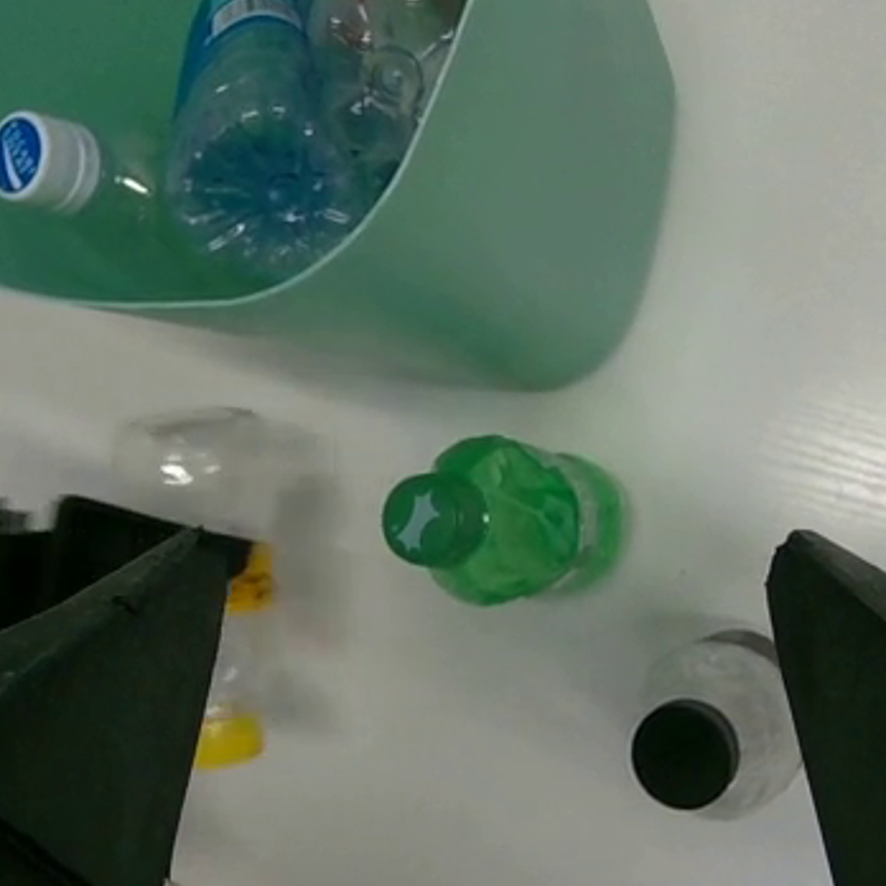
If you counted objects on each side of the photo's vertical midline, which side's count, right or left, would include the blue-capped bottle @ (x=268, y=189)?
Answer: left
If paint floods the photo upward from the bottom, does the green bottle @ (x=510, y=520) stay clear of it longer than the blue-capped bottle @ (x=268, y=189)?
Answer: no
If this photo were flipped upside down, would the green cap @ (x=436, y=507) appear below the blue-capped bottle @ (x=268, y=189)?
Answer: no
If you kept only the pixel columns with index above width / 2, would the blue-capped bottle @ (x=268, y=189) still be visible?
Answer: no
